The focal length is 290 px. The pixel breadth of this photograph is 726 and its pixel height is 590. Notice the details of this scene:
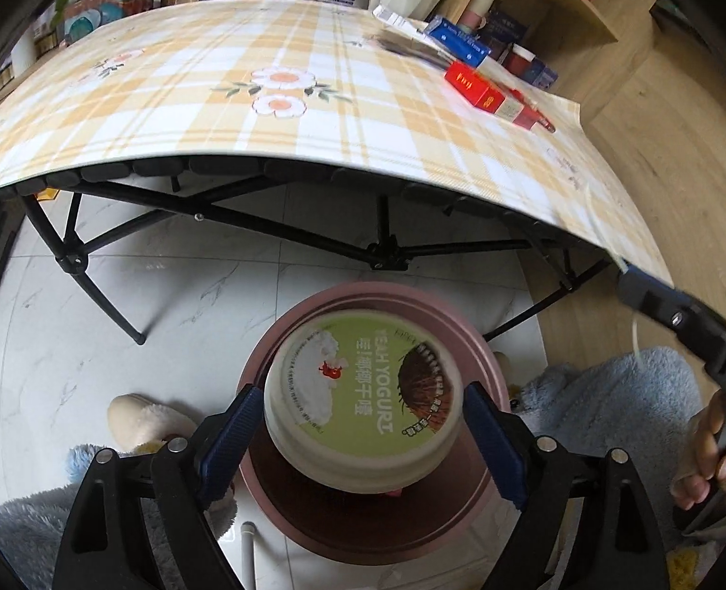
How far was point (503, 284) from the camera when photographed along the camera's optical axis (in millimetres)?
833

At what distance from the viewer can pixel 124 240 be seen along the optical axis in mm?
523

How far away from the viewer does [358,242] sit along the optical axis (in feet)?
2.338

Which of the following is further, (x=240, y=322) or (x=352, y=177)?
(x=240, y=322)

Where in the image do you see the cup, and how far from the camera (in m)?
(358, 370), 0.114 m

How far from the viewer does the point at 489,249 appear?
0.337 meters

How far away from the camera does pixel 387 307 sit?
0.962ft

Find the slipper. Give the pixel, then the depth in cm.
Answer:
[142, 417], 32.6 cm

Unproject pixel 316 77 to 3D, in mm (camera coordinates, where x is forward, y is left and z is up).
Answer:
(138, 28, 133)

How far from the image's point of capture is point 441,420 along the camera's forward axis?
0.330 ft

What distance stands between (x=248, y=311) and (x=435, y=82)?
522mm

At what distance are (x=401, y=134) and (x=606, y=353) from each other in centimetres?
80.7

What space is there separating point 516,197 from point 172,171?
172mm

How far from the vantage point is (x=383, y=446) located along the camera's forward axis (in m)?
0.091

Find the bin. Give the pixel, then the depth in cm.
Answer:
(487, 370), 27.5 cm

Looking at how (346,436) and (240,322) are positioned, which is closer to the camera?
(346,436)

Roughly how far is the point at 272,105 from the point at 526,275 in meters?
0.976

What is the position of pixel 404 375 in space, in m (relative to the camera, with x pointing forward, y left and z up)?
(0.115, -0.017, -0.033)

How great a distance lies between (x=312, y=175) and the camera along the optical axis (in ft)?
0.355

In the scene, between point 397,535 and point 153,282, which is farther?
point 153,282
